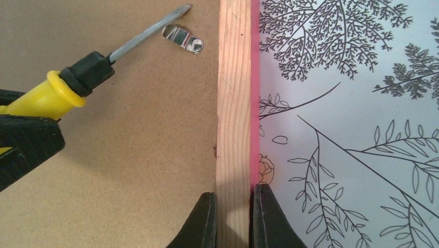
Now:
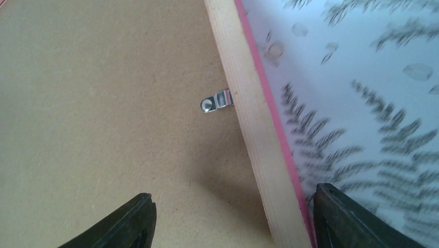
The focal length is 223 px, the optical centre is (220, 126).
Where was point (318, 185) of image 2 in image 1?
on the gripper
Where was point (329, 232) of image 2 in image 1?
on the gripper
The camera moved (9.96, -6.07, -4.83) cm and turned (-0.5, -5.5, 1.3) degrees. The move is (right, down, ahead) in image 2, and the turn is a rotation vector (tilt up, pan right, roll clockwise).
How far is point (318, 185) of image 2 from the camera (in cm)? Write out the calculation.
In image 1: it moves with the camera, so can't triangulate
Depth ≈ 9.1 cm
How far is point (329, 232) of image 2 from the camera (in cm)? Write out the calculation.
In image 1: it moves with the camera, so can't triangulate
Depth ≈ 8.2 cm
